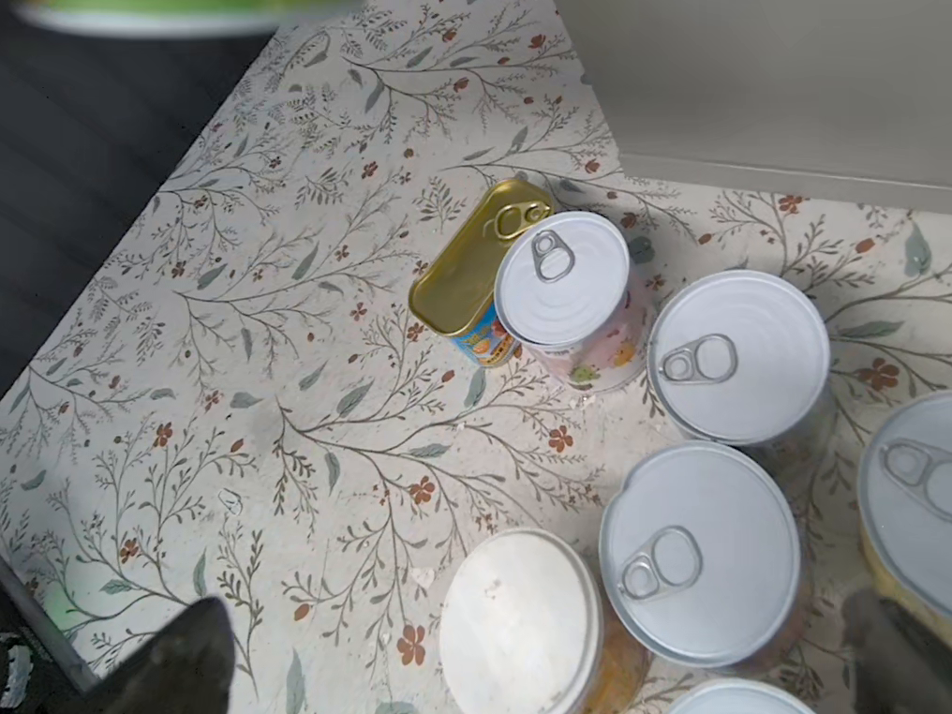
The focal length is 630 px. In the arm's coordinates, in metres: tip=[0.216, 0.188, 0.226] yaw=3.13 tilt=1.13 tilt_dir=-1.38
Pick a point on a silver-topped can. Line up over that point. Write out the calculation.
Silver-topped can: pixel (738, 345)
Going straight down, the gripper lands at: (718, 703)
Gap right in the image ≈ 0.029 m
Gap up in the image ≈ 0.121 m
Image right, in the arm's axes = (cos(yaw), sin(yaw)) = (cos(3.13), sin(3.13)) = (-1.000, 0.012)
Image up, in the arm's axes = (-sin(yaw), cos(yaw)) = (-0.012, -1.000)
Move = gap right × image right + gap up × image up = 0.029 × (-1.000, 0.012) + 0.121 × (-0.012, -1.000) = (-0.030, -0.121) m
New position = tip + move = (0.216, 0.188) + (-0.030, -0.121) = (0.186, 0.067) m
Distance to move = √((-0.030)² + (-0.121)²) = 0.125 m
Already lined up (within 0.02 m)? 0.125 ≥ 0.02, so no
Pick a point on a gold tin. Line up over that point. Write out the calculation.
Gold tin: pixel (451, 294)
Going straight down, the gripper lands at: (718, 703)
Gap right in the image ≈ -0.124 m
Gap up in the image ≈ 0.193 m
Image right, in the arm's axes = (cos(yaw), sin(yaw)) = (cos(3.13), sin(3.13)) = (-1.000, 0.012)
Image up, in the arm's axes = (-sin(yaw), cos(yaw)) = (-0.012, -1.000)
Move = gap right × image right + gap up × image up = -0.124 × (-1.000, 0.012) + 0.193 × (-0.012, -1.000) = (0.122, -0.194) m
New position = tip + move = (0.216, 0.188) + (0.122, -0.194) = (0.338, -0.006) m
Distance to move = √(0.122² + (-0.194)²) = 0.229 m
Already lined up (within 0.02 m)? 0.229 ≥ 0.02, so no
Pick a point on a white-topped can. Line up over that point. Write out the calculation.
White-topped can: pixel (570, 302)
Going straight down, the gripper lands at: (718, 703)
Gap right in the image ≈ -0.047 m
Gap up in the image ≈ 0.160 m
Image right, in the arm's axes = (cos(yaw), sin(yaw)) = (cos(3.13), sin(3.13)) = (-1.000, 0.012)
Image up, in the arm's axes = (-sin(yaw), cos(yaw)) = (-0.012, -1.000)
Move = gap right × image right + gap up × image up = -0.047 × (-1.000, 0.012) + 0.160 × (-0.012, -1.000) = (0.045, -0.161) m
New position = tip + move = (0.216, 0.188) + (0.045, -0.161) = (0.261, 0.027) m
Distance to move = √(0.045² + (-0.161)²) = 0.167 m
Already lined up (within 0.02 m)? 0.167 ≥ 0.02, so no
